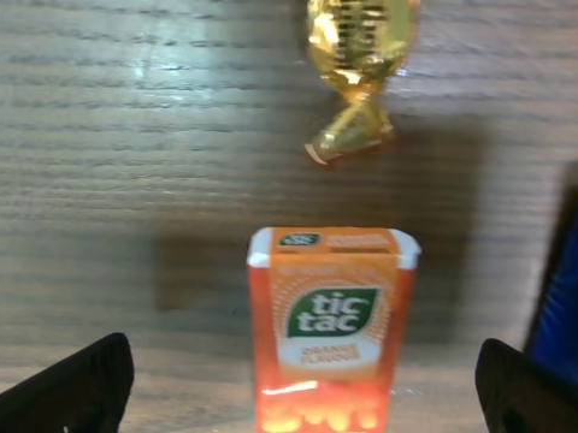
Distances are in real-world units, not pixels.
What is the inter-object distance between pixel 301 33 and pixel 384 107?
0.024 metres

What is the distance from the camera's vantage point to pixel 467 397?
4.72 inches

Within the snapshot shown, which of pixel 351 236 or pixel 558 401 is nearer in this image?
pixel 558 401

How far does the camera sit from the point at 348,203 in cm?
9.4

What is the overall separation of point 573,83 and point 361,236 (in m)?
0.057

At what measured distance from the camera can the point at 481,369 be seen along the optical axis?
0.090m

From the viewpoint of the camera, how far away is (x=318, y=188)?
0.093 meters

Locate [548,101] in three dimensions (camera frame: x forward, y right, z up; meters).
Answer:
(0.085, 0.058, 0.026)

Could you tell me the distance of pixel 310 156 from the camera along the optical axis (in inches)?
3.54

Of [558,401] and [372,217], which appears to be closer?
[558,401]

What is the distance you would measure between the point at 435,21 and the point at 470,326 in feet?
0.263

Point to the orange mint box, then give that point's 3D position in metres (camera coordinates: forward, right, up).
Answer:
[332,325], at (0.093, 0.011, -0.026)

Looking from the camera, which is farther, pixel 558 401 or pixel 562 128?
pixel 562 128

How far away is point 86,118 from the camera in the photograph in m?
0.086

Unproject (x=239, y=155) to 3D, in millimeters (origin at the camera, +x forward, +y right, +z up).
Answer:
(89, -11, 14)

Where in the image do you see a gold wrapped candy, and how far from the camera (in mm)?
[358,49], 72 mm

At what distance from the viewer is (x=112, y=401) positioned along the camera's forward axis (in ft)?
0.301

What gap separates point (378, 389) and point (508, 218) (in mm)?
56

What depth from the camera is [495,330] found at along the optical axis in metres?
0.110
